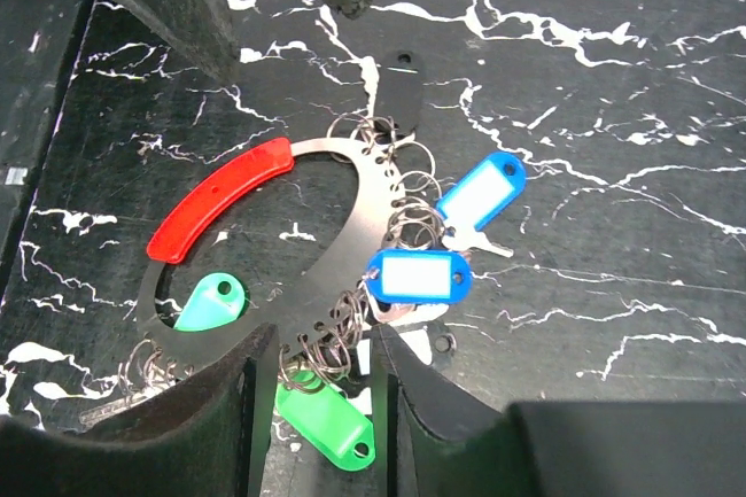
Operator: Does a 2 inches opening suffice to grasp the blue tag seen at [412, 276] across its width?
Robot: yes
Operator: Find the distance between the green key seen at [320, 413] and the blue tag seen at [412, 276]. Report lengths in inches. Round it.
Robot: roughly 3 inches
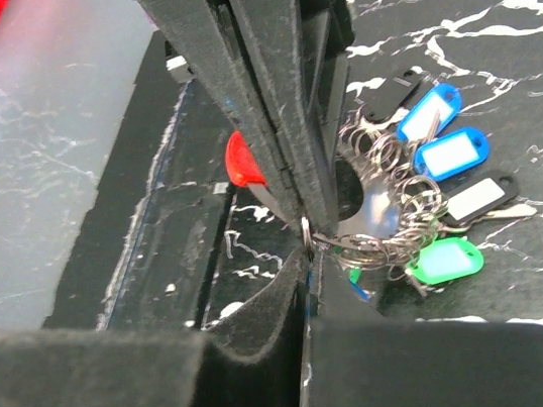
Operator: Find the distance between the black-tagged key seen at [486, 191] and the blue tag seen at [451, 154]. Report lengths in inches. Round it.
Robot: roughly 1 inch
